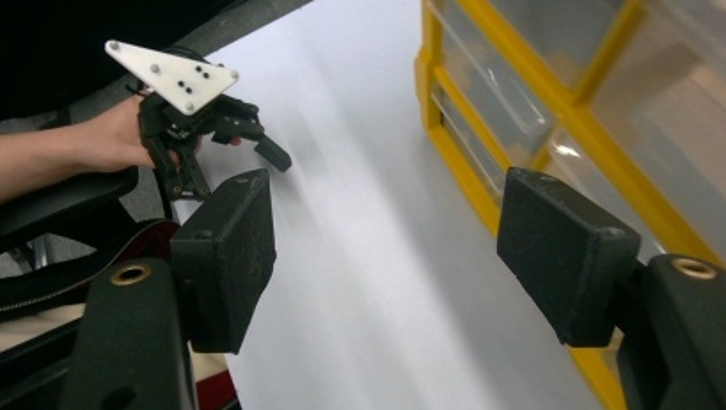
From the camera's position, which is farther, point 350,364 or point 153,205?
point 153,205

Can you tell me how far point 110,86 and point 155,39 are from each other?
0.310m

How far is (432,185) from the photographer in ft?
1.340

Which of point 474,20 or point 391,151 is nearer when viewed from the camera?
point 474,20

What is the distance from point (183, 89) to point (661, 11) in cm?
30.0

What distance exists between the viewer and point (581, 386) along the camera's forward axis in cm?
32.6

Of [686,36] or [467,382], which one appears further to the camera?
[467,382]

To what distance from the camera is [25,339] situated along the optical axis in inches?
14.23

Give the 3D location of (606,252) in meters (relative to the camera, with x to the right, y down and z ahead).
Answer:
(0.046, 0.009, 0.072)

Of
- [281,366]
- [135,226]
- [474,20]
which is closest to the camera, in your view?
[474,20]

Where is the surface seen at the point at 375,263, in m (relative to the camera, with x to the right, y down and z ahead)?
(0.013, 0.059, 0.391)

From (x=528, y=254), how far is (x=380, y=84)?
1.312 ft

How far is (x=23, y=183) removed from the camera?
15.50 inches

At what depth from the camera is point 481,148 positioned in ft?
0.989

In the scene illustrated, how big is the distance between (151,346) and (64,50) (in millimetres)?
1463

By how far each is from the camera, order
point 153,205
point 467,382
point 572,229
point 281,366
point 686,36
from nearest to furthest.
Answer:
point 572,229
point 686,36
point 467,382
point 281,366
point 153,205

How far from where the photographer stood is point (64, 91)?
125.4 cm

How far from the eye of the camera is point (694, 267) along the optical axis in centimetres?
6.9

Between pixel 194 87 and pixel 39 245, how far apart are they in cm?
141.7

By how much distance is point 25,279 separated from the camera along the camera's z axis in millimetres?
442

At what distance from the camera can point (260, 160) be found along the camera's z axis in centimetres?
45.4

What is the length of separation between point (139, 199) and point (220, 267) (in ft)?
4.515

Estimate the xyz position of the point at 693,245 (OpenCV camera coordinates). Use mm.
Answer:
(132, 16, 154)
